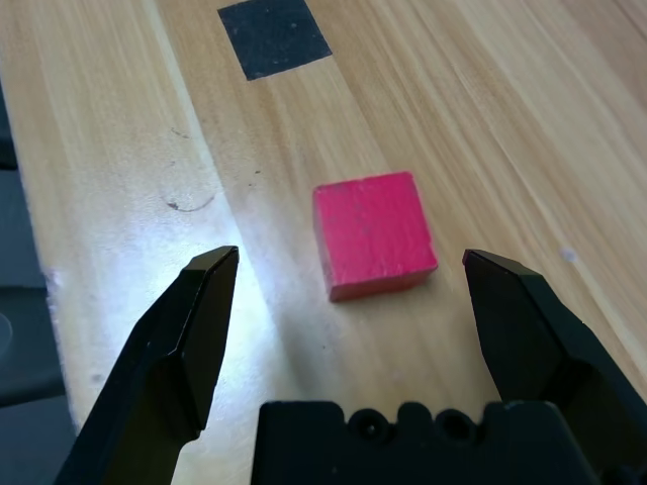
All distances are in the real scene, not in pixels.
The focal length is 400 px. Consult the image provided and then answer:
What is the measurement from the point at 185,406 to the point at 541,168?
0.631 ft

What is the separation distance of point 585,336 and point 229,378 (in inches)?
5.21

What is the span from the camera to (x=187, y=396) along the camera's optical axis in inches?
3.38

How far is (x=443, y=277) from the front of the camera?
18.1cm

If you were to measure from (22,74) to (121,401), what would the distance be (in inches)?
8.79

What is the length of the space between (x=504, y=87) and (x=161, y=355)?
0.215 m

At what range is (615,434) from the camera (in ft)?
0.219

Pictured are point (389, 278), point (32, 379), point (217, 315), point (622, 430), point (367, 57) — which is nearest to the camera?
point (622, 430)

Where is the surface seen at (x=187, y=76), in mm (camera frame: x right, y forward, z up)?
(-71, 213, 89)

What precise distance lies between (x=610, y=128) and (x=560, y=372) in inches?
7.21

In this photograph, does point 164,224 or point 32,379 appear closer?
point 164,224

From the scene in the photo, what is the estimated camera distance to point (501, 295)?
10.2 cm

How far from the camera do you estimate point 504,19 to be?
22.6 cm

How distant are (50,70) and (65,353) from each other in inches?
5.99

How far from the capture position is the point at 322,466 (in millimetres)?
53

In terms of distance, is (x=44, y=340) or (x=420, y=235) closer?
(x=420, y=235)

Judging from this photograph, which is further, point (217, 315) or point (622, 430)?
point (217, 315)

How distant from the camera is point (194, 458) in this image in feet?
0.518

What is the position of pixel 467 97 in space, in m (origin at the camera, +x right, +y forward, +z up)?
(0.079, 0.211, 0.077)

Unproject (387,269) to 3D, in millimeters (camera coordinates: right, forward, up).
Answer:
(25, 146, -10)

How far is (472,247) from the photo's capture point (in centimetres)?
18.5

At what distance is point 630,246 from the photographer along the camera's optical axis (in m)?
0.183

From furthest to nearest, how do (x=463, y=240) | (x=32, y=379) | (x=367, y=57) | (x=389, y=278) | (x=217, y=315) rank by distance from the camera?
(x=32, y=379) → (x=367, y=57) → (x=463, y=240) → (x=389, y=278) → (x=217, y=315)
